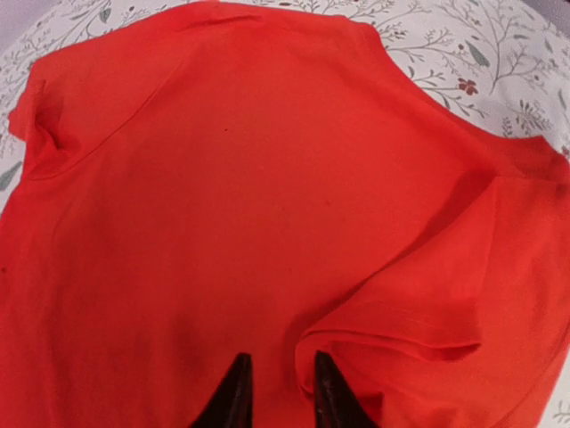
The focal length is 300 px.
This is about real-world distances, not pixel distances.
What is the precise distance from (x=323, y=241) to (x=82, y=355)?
0.14 meters

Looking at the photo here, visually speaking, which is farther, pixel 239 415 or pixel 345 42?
pixel 345 42

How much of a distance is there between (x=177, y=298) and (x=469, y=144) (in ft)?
0.59

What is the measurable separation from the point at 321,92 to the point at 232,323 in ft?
0.46

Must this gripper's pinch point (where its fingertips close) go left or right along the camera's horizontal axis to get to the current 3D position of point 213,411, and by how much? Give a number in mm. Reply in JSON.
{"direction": "left", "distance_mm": 17}

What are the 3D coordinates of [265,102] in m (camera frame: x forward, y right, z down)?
(0.175, -0.010, -0.065)

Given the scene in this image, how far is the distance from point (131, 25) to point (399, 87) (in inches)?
8.68

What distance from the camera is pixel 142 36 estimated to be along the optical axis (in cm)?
19.8

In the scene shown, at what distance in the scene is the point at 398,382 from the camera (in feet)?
0.41

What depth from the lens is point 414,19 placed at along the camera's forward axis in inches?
8.33

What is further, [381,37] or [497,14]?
[497,14]

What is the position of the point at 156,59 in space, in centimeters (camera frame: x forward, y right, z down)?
(18.9, -9.1, -10.9)

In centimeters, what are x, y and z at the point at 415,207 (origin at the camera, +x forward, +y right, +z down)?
(15.2, 7.1, -0.1)

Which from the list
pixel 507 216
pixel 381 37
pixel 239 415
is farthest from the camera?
pixel 381 37

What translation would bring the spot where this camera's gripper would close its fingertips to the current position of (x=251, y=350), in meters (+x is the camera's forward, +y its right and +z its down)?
(0.037, -0.015, 0.014)

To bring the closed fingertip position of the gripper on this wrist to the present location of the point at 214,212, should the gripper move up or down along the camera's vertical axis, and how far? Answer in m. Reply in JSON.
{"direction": "up", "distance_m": 0.050}

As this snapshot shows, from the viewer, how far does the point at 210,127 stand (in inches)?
6.68

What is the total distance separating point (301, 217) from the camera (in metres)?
0.15

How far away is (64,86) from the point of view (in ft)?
0.61

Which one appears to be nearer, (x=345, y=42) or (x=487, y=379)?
(x=487, y=379)

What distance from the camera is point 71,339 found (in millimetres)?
130

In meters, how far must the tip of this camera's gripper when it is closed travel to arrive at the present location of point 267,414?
0.05

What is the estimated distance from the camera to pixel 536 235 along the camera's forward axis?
135mm

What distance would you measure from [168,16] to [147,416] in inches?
10.79

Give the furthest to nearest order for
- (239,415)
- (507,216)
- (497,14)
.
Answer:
(497,14)
(507,216)
(239,415)

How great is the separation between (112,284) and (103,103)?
123 mm

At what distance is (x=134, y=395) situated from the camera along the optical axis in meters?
0.12
